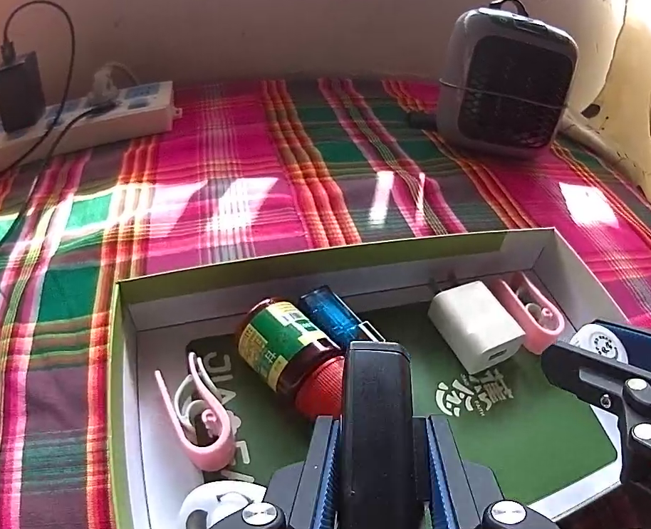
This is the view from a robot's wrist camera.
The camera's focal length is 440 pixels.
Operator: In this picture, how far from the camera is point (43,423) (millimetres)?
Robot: About 164 millimetres
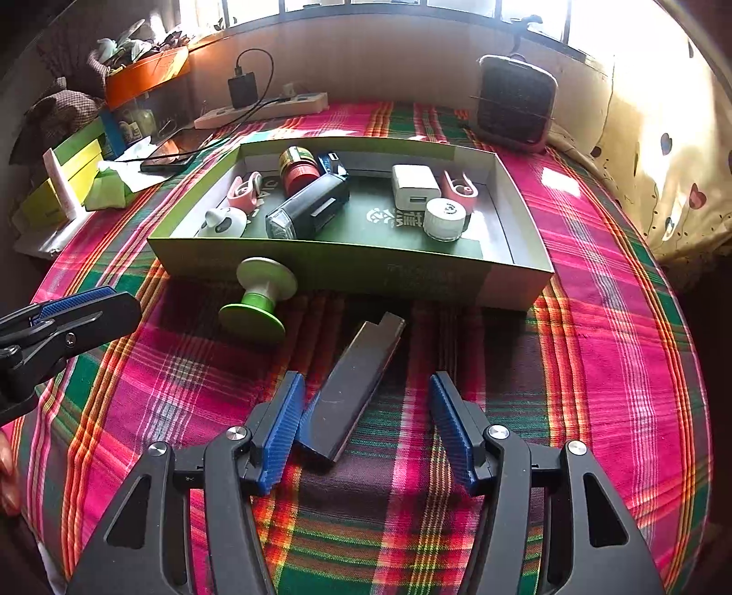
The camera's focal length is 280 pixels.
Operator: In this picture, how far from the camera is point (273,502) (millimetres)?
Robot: About 92 millimetres
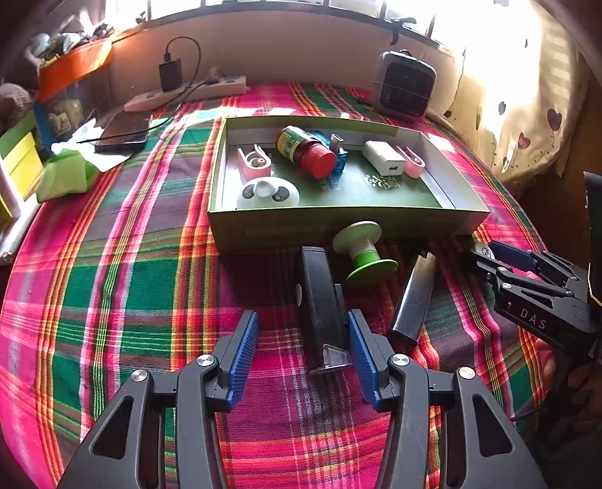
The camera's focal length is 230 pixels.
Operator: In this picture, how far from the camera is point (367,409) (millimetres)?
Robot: About 102 millimetres
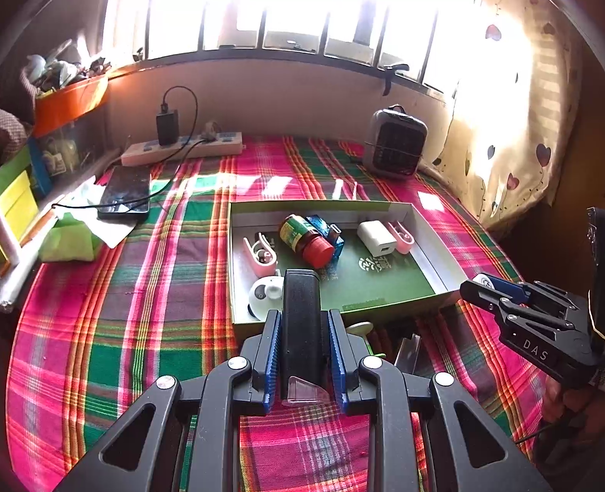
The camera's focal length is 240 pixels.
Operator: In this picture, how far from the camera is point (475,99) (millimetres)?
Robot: About 421 millimetres
